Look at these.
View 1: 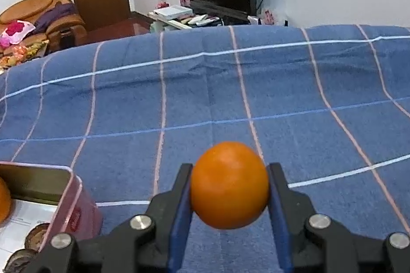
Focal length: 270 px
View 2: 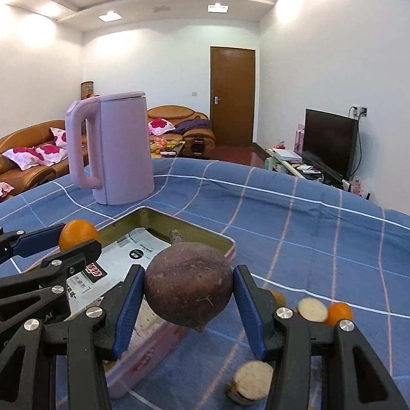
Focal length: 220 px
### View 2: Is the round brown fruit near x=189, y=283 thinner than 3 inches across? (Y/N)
Y

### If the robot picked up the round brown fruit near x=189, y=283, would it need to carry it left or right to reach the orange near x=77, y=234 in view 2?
left

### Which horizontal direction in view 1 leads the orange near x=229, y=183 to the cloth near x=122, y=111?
left

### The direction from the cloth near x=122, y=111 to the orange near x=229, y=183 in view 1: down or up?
down

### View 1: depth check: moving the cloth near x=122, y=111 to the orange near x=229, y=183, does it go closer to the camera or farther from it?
closer

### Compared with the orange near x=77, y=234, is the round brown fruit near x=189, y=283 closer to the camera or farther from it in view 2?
closer

